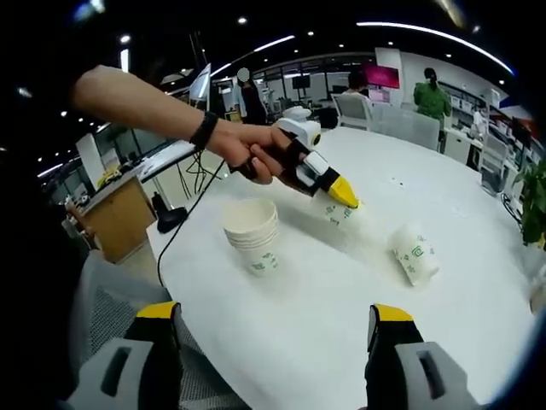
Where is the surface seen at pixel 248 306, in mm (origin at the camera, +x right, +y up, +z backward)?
(-36, -132, -242)

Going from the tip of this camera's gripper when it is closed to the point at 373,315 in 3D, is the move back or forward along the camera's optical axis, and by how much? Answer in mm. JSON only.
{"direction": "back", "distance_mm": 49}

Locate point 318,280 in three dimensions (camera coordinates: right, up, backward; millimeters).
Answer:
(70, -97, -257)

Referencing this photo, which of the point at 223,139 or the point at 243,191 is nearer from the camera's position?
the point at 223,139

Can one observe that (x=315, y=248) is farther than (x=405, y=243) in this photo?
Yes

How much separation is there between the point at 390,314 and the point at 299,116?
0.288 m

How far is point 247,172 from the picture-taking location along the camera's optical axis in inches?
10.63

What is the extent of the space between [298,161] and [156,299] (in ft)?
1.067

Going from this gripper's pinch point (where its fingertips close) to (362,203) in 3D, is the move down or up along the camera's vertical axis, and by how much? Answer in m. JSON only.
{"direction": "up", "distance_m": 0.076}

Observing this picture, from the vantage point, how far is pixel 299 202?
1.387 ft

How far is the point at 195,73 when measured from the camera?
3.741 m

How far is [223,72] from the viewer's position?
4.255m

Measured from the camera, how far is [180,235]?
396 millimetres

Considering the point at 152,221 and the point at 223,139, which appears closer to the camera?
the point at 223,139

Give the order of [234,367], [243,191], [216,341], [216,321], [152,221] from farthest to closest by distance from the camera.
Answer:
[152,221], [243,191], [216,321], [216,341], [234,367]

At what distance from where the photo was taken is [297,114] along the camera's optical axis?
25.7cm

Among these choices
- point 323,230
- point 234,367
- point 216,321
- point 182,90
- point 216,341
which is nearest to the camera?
point 234,367

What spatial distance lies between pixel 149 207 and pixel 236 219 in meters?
1.825

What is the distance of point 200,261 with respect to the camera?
12.72 inches

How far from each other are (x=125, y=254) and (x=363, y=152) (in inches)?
86.19

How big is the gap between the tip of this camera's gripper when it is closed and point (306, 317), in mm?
124

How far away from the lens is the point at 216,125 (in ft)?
0.752

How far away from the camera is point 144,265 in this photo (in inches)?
52.29

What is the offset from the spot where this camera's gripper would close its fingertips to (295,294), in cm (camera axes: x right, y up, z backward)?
(2.2, -5.8, -11.9)

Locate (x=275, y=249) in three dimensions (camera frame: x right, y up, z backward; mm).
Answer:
(4, -46, -254)

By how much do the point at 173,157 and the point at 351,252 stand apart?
51.5 centimetres

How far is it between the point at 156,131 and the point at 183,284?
0.263 metres
